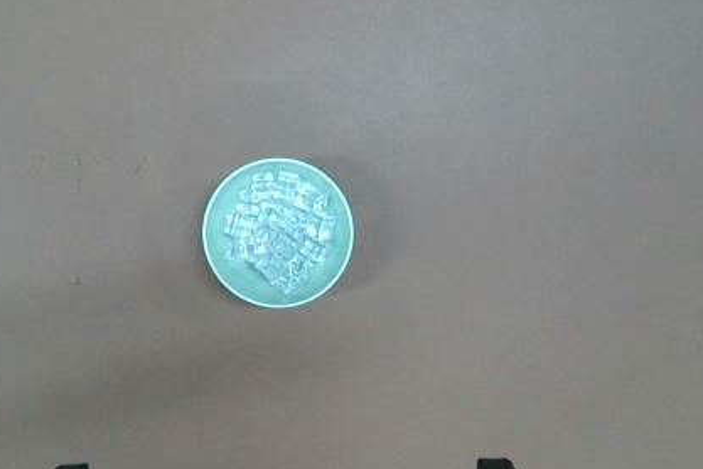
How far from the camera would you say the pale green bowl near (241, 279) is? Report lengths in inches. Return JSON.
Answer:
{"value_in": 23.7}
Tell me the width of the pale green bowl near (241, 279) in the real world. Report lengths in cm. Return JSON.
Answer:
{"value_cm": 13.5}
